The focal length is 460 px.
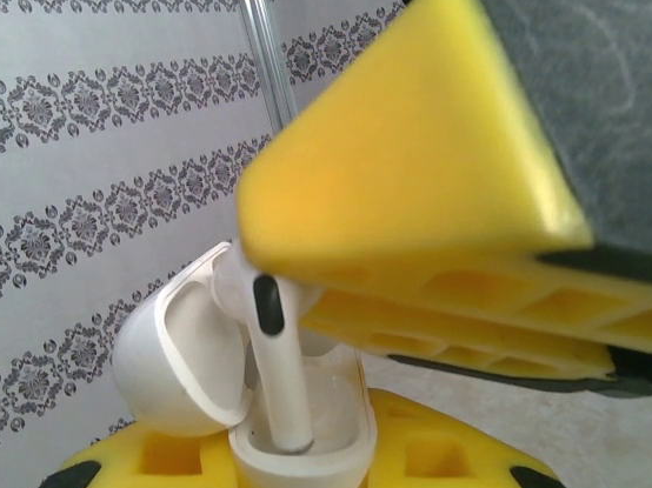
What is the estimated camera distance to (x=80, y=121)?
1.712 ft

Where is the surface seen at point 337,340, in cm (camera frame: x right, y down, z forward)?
(0.2, 1.6, 7.8)

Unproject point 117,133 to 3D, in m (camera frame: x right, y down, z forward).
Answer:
(-0.260, -0.138, 0.560)

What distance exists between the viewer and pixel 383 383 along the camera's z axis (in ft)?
2.210

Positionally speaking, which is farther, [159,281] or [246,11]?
[246,11]

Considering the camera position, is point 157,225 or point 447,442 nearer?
point 447,442

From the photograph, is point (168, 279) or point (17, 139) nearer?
point (17, 139)

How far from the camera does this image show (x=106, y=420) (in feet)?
1.750

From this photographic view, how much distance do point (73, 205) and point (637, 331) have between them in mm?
562

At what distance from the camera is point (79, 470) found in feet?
0.196

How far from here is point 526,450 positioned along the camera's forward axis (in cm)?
50.4

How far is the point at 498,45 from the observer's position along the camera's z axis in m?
0.046

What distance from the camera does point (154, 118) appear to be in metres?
0.607

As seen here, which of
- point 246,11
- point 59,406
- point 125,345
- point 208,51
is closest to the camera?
point 125,345

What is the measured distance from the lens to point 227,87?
72.1cm

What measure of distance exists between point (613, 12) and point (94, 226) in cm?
57.1

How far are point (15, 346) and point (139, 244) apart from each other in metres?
0.182

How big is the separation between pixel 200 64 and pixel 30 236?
354 millimetres

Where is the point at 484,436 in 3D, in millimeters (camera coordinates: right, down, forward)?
(24, 29, 71)

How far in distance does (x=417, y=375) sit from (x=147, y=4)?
2.081 feet

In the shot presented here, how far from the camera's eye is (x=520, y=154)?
0.136 feet

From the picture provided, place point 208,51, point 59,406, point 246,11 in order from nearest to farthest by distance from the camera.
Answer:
point 59,406, point 208,51, point 246,11

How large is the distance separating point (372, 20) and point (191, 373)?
71.4 centimetres
